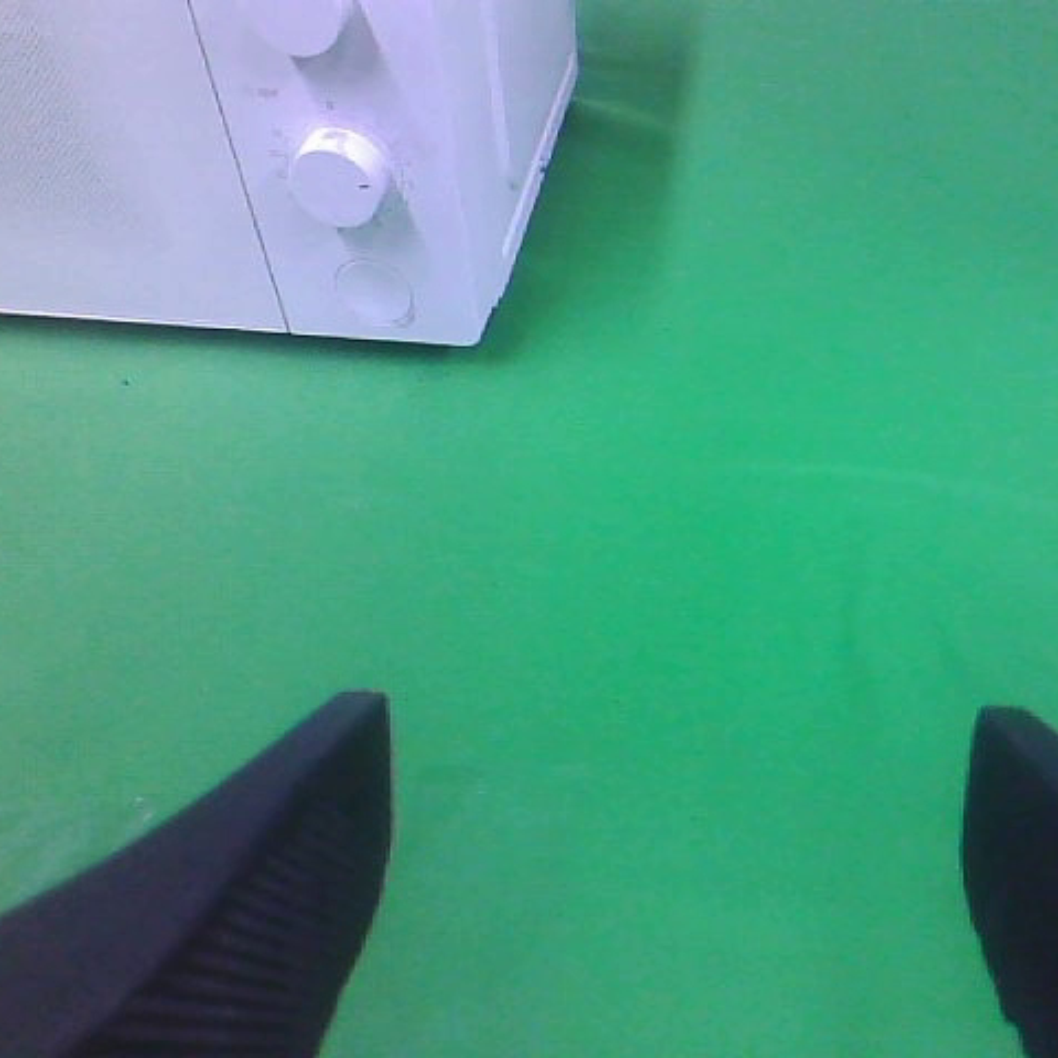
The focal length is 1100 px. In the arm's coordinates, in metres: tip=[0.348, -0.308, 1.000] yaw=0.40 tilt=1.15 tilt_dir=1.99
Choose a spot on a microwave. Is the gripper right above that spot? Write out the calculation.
Microwave: pixel (250, 197)
Going straight down, the gripper lands: below the picture
Offset right in the picture ≈ -0.188 m
Offset up in the picture ≈ 0.363 m
Picture right, in the arm's axes = (cos(yaw), sin(yaw)) = (cos(0.40), sin(0.40)) = (0.921, 0.389)
Picture up, in the arm's axes = (-sin(yaw), cos(yaw)) = (-0.389, 0.921)
Move = offset right * picture right + offset up * picture up = -0.188 * (0.921, 0.389) + 0.363 * (-0.389, 0.921) = (-0.314, 0.261) m
New position = tip + move = (0.348, -0.308) + (-0.314, 0.261) = (0.034, -0.047) m
Distance to move = sqrt((-0.314)^2 + 0.261^2) = 0.408 m
Lined up (within 0.02 m)? 0.408 >= 0.02, so no
